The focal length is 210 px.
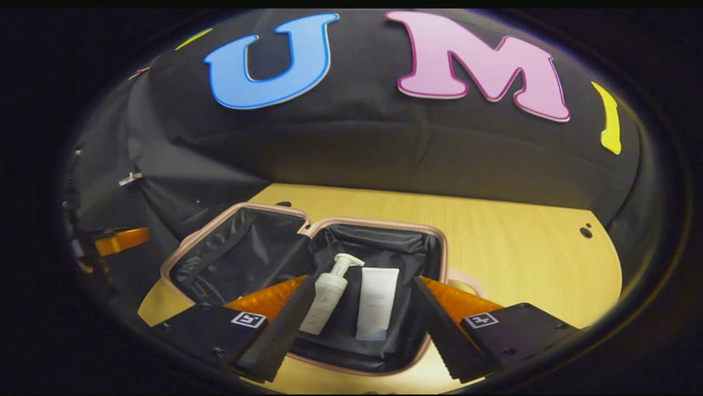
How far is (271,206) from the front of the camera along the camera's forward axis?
37.0 centimetres

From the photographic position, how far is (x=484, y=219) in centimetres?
36.9

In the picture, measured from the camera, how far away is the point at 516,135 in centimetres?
28.1

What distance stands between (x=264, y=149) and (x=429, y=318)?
0.495 meters

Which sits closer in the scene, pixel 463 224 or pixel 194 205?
pixel 463 224

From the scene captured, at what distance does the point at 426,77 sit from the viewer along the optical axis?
0.858 feet

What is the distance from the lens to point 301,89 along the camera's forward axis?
1.023 ft

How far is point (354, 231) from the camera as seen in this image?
319mm

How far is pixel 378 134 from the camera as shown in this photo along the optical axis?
0.370m

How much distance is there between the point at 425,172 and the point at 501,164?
0.183 metres

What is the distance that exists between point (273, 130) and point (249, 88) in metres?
0.129

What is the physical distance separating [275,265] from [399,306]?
0.600ft

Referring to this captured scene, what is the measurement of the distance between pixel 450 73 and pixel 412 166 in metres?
0.239

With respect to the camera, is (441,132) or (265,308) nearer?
(265,308)

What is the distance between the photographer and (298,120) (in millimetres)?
375

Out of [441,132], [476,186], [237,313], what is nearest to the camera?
[237,313]

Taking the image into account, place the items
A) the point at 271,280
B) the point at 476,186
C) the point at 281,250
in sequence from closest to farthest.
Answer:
the point at 271,280 → the point at 281,250 → the point at 476,186

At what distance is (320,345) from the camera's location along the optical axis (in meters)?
0.186

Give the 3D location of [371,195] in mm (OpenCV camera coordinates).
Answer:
(49, -6, 475)

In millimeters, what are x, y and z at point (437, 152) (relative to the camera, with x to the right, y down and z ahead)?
(175, -108, 369)

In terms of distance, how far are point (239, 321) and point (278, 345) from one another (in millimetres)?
23

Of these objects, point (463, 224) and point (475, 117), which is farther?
point (463, 224)

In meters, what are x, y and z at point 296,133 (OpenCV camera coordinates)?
(-0.121, -0.159, 0.401)
